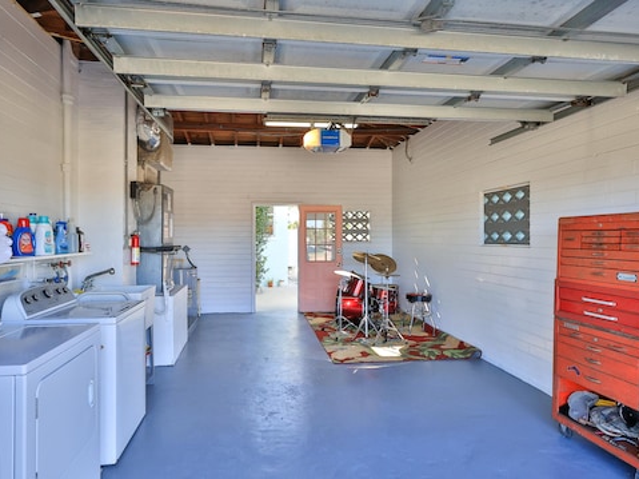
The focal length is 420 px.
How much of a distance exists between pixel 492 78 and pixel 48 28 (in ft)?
12.2

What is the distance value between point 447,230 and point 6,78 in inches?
207

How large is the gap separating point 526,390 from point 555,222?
1.66 metres

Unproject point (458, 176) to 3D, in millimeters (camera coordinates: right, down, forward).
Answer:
(1876, -851, 5716)

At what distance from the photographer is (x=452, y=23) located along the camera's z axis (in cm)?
230

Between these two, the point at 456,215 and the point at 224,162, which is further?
the point at 224,162

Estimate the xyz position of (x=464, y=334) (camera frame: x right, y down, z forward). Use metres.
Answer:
(1.93, 1.27, 5.63)

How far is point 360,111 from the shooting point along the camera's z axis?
3.64 m

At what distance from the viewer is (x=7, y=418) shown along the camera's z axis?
5.34 ft

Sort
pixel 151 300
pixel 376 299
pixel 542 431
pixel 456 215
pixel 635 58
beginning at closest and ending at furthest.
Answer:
pixel 635 58 → pixel 542 431 → pixel 151 300 → pixel 456 215 → pixel 376 299

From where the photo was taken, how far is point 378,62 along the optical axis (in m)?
2.81

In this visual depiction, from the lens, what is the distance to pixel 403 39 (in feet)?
7.77

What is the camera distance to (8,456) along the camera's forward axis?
5.33 feet

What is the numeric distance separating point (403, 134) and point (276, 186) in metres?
2.55

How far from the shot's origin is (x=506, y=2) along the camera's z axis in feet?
6.88

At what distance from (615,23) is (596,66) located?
2.01 ft

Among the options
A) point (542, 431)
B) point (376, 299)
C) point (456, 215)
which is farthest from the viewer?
point (376, 299)

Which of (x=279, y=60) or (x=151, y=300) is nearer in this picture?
(x=279, y=60)

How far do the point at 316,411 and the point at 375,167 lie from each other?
5.76 metres

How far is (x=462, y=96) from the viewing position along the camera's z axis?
3430 millimetres

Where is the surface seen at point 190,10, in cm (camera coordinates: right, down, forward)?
(-67, -119, 213)

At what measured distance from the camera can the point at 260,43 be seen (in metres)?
2.51

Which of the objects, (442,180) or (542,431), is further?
(442,180)
